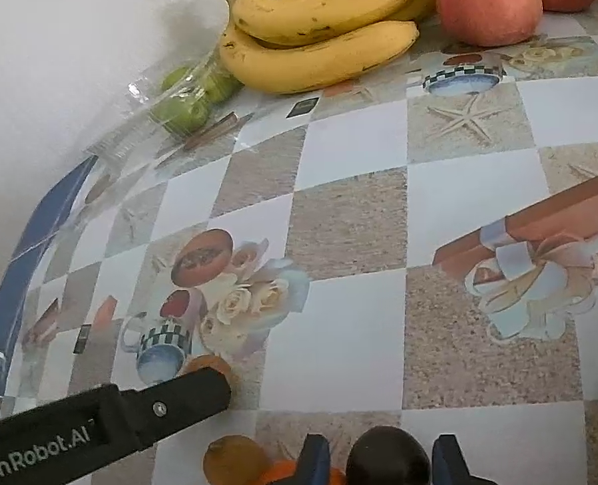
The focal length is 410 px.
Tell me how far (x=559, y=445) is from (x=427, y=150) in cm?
15.5

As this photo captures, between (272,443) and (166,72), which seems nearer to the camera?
(272,443)

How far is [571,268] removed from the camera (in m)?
0.131

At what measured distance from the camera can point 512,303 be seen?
0.137 metres

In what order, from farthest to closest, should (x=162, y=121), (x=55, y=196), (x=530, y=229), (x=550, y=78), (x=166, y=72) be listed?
1. (x=55, y=196)
2. (x=166, y=72)
3. (x=162, y=121)
4. (x=550, y=78)
5. (x=530, y=229)

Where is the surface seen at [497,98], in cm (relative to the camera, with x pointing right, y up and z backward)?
(10.6, 8.8, -20.3)

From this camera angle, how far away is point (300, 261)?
0.205m

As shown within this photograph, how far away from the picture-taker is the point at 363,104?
25.7 cm

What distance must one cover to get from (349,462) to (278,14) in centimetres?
29.9

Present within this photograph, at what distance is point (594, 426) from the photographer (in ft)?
0.316

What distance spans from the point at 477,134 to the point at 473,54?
9.3cm

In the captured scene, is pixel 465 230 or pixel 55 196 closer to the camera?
pixel 465 230

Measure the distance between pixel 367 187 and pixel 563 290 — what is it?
0.111 m

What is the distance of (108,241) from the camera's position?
346mm

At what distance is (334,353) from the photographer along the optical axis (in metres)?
0.165

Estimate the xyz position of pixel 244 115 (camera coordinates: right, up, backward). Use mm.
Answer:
(-50, 111, -343)

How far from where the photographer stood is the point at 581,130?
16.5cm

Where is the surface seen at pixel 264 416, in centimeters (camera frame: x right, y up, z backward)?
(-1.7, -7.4, -16.6)

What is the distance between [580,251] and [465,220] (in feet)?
0.171

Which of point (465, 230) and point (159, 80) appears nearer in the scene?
point (465, 230)

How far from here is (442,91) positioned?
228mm

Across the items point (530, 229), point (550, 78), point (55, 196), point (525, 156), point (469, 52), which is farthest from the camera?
point (55, 196)

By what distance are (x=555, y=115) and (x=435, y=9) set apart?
166mm
